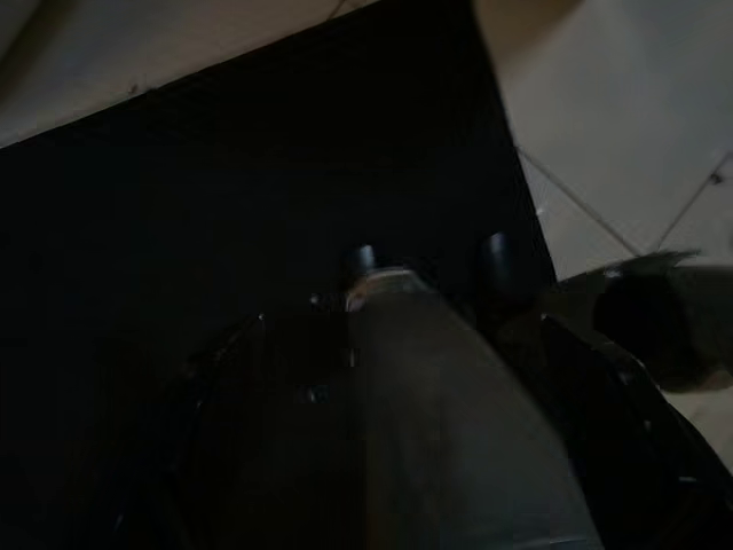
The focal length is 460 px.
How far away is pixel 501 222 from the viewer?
0.644 meters

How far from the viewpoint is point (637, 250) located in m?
0.689

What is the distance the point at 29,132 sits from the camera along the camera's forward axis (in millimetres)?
564

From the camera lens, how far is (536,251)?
0.654m

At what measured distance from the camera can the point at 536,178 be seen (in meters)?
0.650

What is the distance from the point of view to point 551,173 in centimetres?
65.6

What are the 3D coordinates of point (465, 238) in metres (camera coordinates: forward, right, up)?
(0.640, 0.128, 0.055)

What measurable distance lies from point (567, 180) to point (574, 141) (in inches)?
2.15

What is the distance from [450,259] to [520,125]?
0.208 meters

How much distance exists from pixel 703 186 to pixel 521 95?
0.315 meters

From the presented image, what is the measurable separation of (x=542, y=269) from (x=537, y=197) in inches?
4.02

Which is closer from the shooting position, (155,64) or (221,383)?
(221,383)

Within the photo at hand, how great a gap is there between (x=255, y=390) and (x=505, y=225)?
0.589 m

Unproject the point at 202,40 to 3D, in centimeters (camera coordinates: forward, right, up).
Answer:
(56.6, -21.2, 29.5)

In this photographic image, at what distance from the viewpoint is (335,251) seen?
24.46 inches

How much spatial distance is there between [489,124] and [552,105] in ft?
0.320

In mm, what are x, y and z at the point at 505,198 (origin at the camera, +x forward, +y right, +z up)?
(642, 183, 111)

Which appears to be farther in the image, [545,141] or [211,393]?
[545,141]

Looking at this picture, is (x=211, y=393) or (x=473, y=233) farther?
(x=473, y=233)

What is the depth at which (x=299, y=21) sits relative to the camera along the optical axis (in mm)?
574

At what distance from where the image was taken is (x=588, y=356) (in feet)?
0.297
